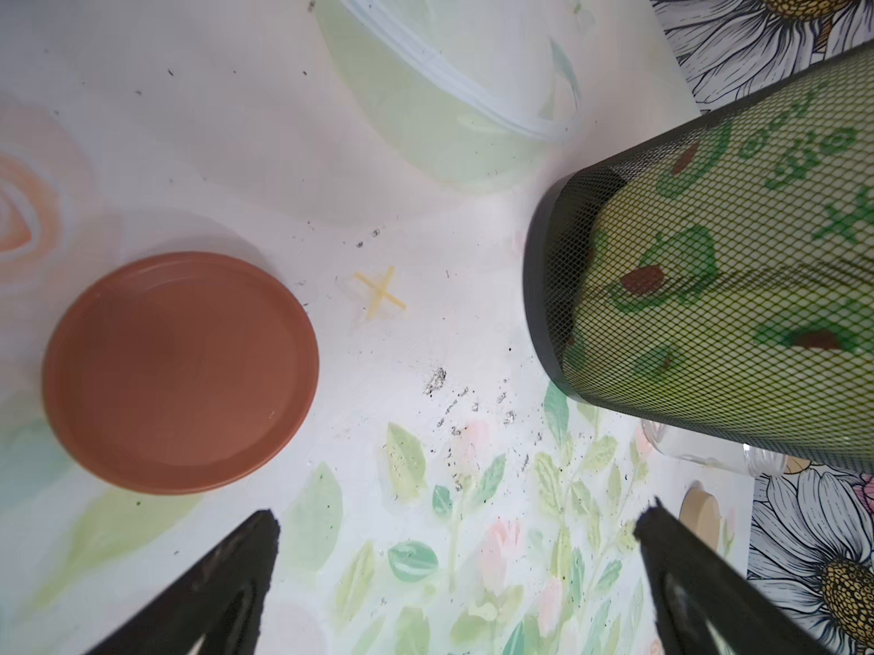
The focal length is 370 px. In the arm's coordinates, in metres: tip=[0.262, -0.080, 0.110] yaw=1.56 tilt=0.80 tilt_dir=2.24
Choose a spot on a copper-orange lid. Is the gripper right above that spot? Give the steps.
Copper-orange lid: pixel (181, 366)
Going straight down, the gripper lands at: (325, 436)
Gap right in the image: about -0.055 m
Gap up in the image: about 0.036 m
Image right, in the arm's axes = (cos(yaw), sin(yaw)) = (cos(1.56), sin(1.56)) = (0.011, 1.000)
Image up, in the arm's axes = (-sin(yaw), cos(yaw)) = (-1.000, 0.011)
Move = gap right * image right + gap up * image up = -0.055 * (0.011, 1.000) + 0.036 * (-1.000, 0.011) = (-0.037, -0.055) m
Goal = tip + move = (0.262, -0.080) + (-0.037, -0.055) = (0.225, -0.135) m
Length of the move = sqrt((-0.037)^2 + (-0.055)^2) = 0.066 m
Lined up (within 0.02 m)? 0.066 >= 0.02, so no
